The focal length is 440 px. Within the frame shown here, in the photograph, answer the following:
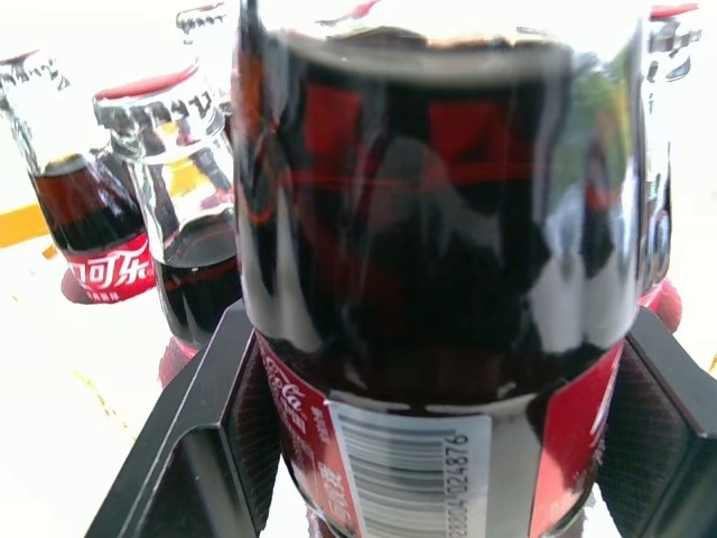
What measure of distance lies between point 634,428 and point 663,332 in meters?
0.015

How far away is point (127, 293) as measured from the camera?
19.2 centimetres

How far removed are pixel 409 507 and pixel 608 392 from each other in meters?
0.031

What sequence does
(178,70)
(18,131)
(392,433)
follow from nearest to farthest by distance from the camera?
(392,433), (178,70), (18,131)

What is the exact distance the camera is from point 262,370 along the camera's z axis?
0.067m

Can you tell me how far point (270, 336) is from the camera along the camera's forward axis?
58 millimetres

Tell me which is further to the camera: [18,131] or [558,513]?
[18,131]

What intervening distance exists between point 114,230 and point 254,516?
159mm

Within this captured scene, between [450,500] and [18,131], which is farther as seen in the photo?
[18,131]

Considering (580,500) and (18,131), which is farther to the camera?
(18,131)

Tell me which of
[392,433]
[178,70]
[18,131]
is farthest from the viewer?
[18,131]

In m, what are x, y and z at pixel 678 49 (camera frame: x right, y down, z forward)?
(0.079, -0.053, 0.109)

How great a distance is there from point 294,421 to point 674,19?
0.125m

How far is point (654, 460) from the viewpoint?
6.2cm

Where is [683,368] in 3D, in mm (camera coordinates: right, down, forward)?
(46, 14, 62)

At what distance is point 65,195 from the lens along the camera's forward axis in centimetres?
18.1

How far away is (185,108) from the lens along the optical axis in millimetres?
118

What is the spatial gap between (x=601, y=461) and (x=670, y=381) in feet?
0.056

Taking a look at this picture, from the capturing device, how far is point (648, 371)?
0.205 ft

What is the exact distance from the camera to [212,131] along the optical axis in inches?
4.92

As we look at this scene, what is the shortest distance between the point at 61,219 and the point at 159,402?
162mm

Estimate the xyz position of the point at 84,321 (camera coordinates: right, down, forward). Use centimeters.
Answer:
(-11.4, 2.3, 18.5)

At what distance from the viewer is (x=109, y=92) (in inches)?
4.55
